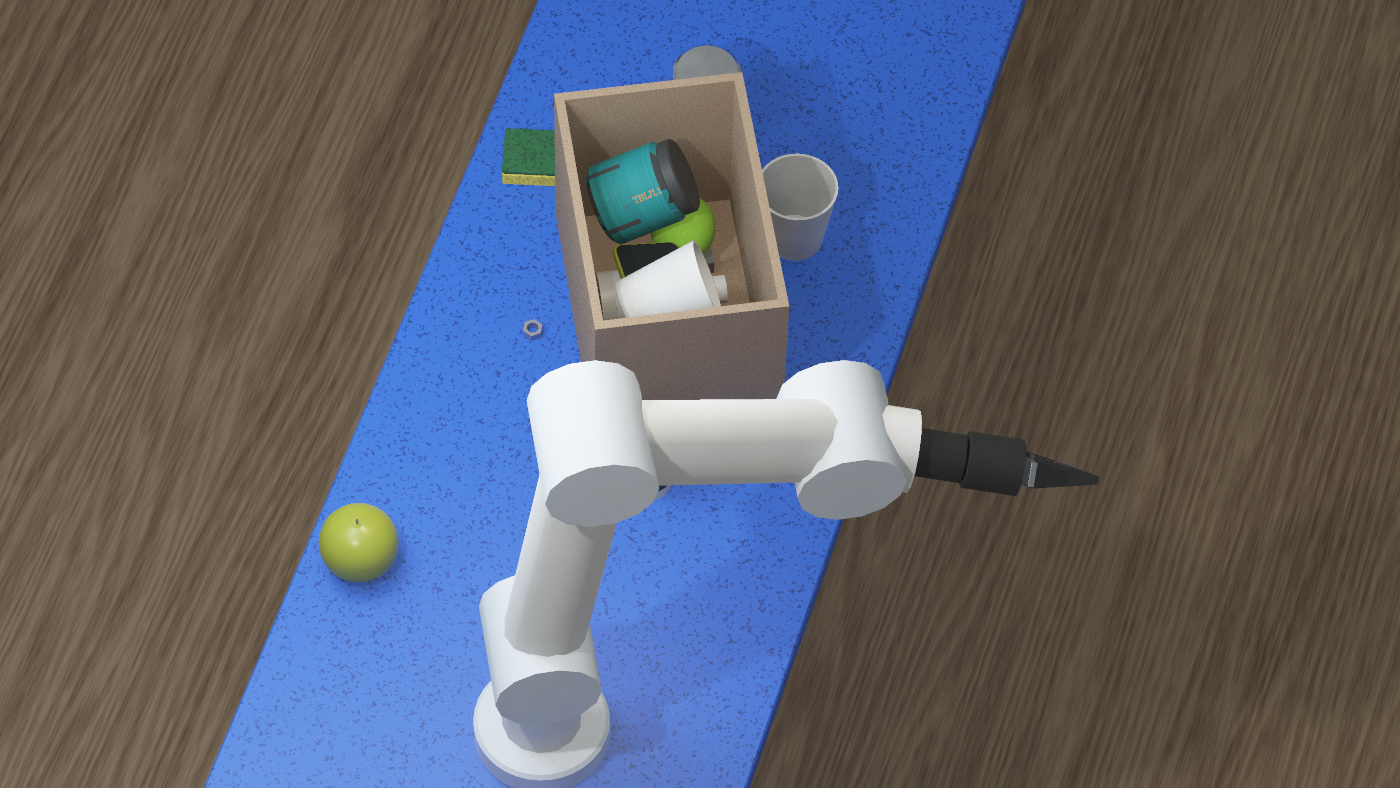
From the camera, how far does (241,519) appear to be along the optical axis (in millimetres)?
5618

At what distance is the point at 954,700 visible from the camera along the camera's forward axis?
18.045 feet

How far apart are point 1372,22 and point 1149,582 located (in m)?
0.923

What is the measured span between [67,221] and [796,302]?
1279mm

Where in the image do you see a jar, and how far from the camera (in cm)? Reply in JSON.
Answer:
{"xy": [642, 190], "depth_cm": 483.3}

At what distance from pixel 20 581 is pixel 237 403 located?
14.10 inches

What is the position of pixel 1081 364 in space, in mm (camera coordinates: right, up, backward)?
(477, 37, -5763)

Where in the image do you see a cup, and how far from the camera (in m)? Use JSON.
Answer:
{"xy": [669, 285], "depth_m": 4.761}

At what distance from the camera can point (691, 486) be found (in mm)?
4831

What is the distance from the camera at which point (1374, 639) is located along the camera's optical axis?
555.6cm

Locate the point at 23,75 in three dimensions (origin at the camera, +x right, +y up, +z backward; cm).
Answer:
(-87.8, 41.3, -597.6)

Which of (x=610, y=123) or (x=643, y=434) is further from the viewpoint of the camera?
(x=610, y=123)

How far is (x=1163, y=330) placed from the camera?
19.007ft

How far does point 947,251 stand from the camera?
19.202 ft

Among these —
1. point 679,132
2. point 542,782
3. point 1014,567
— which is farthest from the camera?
point 1014,567

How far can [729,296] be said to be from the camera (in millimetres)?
4958

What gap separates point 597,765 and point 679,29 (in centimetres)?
94.0

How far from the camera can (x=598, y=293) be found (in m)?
4.904

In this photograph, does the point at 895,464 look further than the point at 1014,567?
No
